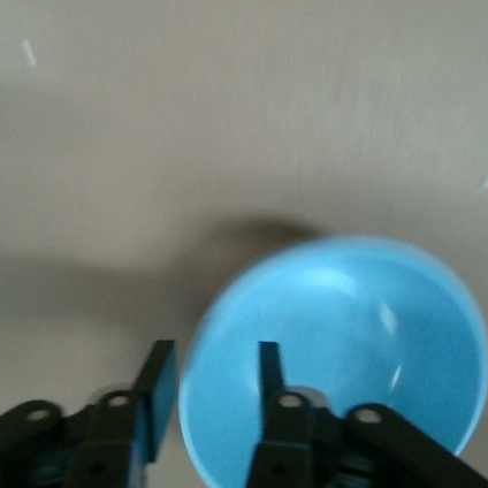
Query: How much lateral travel brings the tool tip in line with the blue bowl at (x=373, y=321)? Use inches.
Result: Right 2.9 inches
Query: In the end effector's frame, what's the up/down move from the current aim to the blue bowl at (x=373, y=321)? Use inches.
Result: Up 0.3 inches
Query: Along the gripper's pointing direction, how far is the fingertip plane from the blue bowl at (x=373, y=321)? Use inches.
Result: About 2.0 inches
